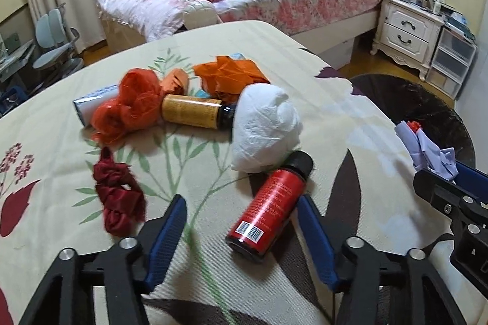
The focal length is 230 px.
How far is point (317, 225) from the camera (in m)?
0.087
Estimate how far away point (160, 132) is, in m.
0.183
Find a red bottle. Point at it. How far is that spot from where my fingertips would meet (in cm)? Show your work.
Where the fingertips would meet: pixel (242, 202), depth ≈ 13.1 cm
Red bottle: pixel (270, 205), depth ≈ 11.3 cm
Forward = object depth - fingertip depth = 11.3 - 13.1 = -1.8 cm
Right of the fingertips ≈ 1.4 cm
Down from the fingertips ≈ -0.3 cm
Total distance = sqrt(forward^2 + right^2 + down^2) = sqrt((-1.8)^2 + 1.4^2 + (-0.3)^2) = 2.3 cm
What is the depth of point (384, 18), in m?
1.328
